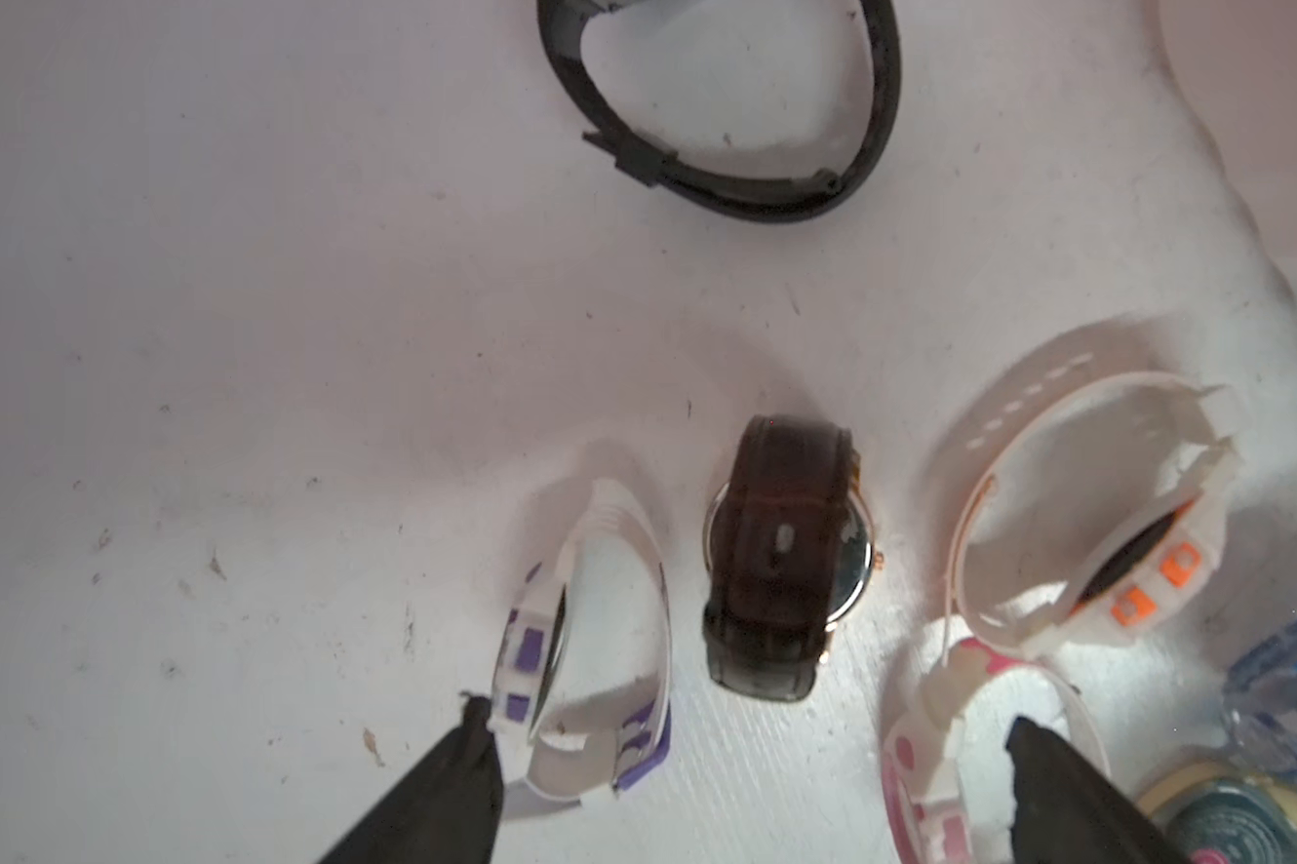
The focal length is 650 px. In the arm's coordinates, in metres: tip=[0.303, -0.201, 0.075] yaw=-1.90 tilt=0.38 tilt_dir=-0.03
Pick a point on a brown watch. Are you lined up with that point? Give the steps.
Brown watch: at (778, 557)
Where the gripper would land: (776, 586)
Offset right in the picture ≈ 0.004 m
Offset up in the picture ≈ 0.028 m
Picture right, in the arm's axes = (cos(yaw), sin(yaw)) = (cos(-1.90), sin(-1.90)) = (-0.323, -0.946)
Picture up, in the arm's axes = (-sin(yaw), cos(yaw)) = (0.946, -0.323)
Move = offset right × picture right + offset up × picture up = 0.004 × (-0.323, -0.946) + 0.028 × (0.946, -0.323) = (0.025, -0.013) m
New position = tip + move = (0.303, -0.201) + (0.025, -0.013) = (0.328, -0.214) m
Distance to move = √(0.025² + (-0.013)²) = 0.028 m
Lined up (within 0.02 m)? 0.028 ≥ 0.02, so no
